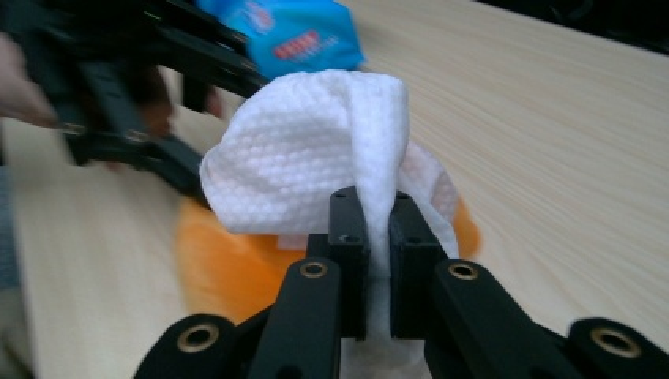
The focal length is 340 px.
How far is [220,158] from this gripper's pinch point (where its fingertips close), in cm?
4.9

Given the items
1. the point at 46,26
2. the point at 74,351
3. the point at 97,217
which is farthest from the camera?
the point at 97,217

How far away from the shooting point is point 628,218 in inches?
8.96

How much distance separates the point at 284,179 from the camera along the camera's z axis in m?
0.112

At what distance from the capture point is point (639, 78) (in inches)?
13.66

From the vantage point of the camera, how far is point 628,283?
0.643 ft

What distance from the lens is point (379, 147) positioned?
93mm

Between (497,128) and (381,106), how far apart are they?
0.242 m

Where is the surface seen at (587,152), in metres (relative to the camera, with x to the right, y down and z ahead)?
(0.204, -0.030, 0.274)

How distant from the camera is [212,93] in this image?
0.211 meters

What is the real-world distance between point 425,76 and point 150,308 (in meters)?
0.327

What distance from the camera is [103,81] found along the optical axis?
0.494ft

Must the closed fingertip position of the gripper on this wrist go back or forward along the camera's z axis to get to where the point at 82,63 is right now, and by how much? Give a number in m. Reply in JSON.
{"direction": "forward", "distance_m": 0.040}

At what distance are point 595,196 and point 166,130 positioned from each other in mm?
297

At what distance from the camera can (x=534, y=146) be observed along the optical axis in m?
0.282

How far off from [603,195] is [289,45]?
28.0cm

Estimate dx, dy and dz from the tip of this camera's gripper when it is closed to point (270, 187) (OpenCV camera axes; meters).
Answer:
(-0.030, -0.007, 0.001)

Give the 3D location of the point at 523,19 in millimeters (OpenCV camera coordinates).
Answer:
(255, -230, 461)

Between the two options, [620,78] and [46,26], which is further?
[620,78]

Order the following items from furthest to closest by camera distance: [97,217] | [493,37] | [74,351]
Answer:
1. [493,37]
2. [97,217]
3. [74,351]

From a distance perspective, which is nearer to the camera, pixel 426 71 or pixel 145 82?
pixel 145 82

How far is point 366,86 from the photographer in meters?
0.102

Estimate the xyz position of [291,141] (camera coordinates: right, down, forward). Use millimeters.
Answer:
(-13, -15, 107)

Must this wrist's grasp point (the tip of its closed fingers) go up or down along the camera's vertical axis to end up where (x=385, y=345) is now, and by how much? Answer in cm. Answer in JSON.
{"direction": "down", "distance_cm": 3.1}

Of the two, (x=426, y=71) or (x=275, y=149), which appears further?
(x=426, y=71)

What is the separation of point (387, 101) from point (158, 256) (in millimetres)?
193

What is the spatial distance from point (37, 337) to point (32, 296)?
0.100 ft
